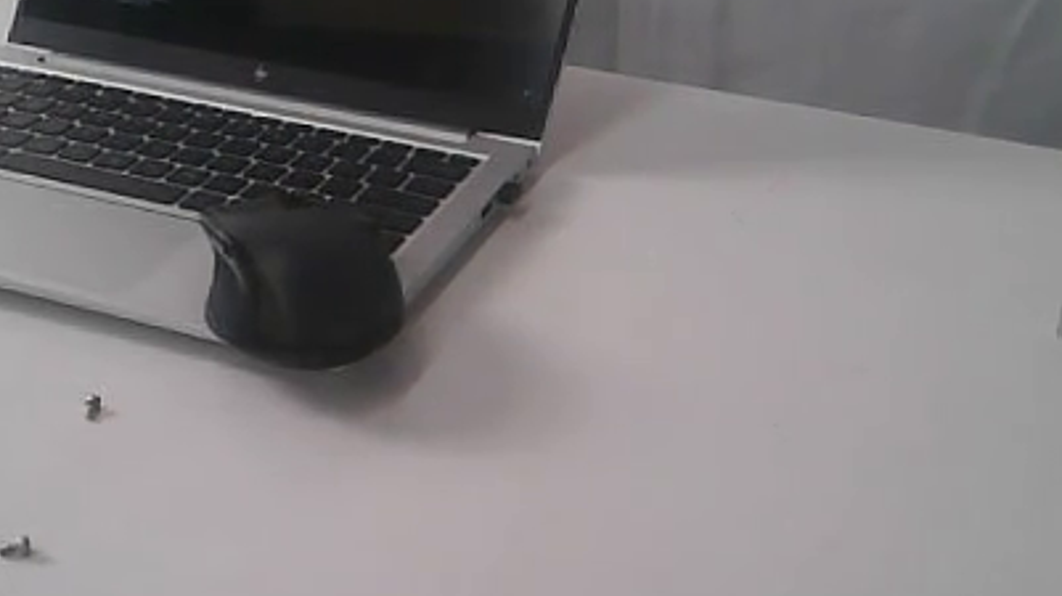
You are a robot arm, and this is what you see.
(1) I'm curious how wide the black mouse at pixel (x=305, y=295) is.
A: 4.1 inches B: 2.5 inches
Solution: B: 2.5 inches
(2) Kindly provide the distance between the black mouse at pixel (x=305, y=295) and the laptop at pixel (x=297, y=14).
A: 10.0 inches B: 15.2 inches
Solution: A: 10.0 inches
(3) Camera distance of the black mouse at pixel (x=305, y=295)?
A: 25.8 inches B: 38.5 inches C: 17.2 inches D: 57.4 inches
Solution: C: 17.2 inches
